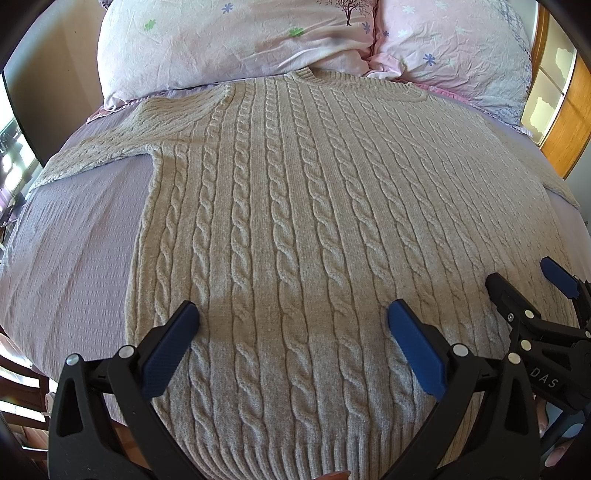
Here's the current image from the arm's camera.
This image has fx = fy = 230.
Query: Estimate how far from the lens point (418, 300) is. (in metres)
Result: 0.113 metres
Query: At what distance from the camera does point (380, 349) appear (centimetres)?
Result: 10.1 centimetres
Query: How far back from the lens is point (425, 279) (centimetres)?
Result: 12.0 centimetres
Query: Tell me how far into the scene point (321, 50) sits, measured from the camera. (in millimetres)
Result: 245 millimetres
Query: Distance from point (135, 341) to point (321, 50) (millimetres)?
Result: 394 millimetres
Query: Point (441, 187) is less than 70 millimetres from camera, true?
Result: no
